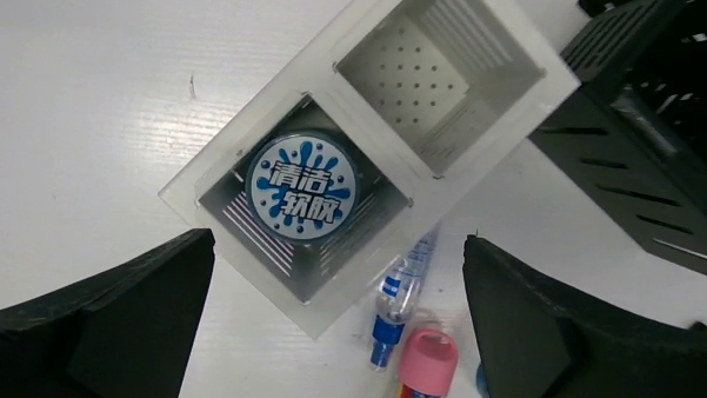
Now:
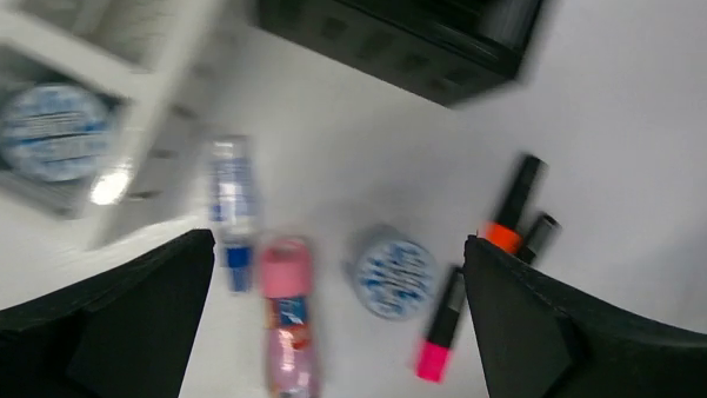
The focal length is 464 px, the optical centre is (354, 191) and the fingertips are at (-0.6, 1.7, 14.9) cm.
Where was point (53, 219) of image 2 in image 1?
[292, 295]
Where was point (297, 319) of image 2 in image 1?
out of view
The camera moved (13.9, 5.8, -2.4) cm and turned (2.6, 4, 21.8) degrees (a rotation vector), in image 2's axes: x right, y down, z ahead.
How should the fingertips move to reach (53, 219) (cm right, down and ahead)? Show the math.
Same point in image 1: (292, 295)
Lens distortion: small
Corrected for the turn = (292, 295) rotated by (-2.6, -4, -21.8) degrees = (307, 340)
Parallax in x = 307 − 53 = 254 px
Pixels from centre = 307 − 354 = -47 px
Depth = (focal length × move right − pixels from centre × move ahead) / parallax = (464 × 13.9 − (-47) × (-2.4)) / 254 = (6449.6 − 112.8) / 254 = 6336.8 / 254 = 24.9 cm
Right of the camera ≈ -16.3 cm
Down from the camera ≈ 1.5 cm
Offset = (right, down, depth) − fingertips = (-16.3, 1.5, 24.9) − (-0.6, 1.7, 14.9) = (-15.7, -0.2, 10.0) cm
Between the fingers? no
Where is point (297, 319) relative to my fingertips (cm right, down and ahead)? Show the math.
Same point in image 1: out of view, so can't triangulate
Depth by eye ≈ 36.5 cm
Right of the camera = (x − centre x) × depth / focal length = (297 − 354) × 36.5 / 464 = -4.5 cm
Down from the camera = (y − centre y) × depth / focal length = (319 − 191) × 36.5 / 464 = 10.1 cm
Offset = (right, down, depth) − fingertips = (-4.5, 10.1, 36.5) − (-0.6, 1.7, 14.9) = (-3.9, 8.4, 21.6) cm
Between the fingers? no
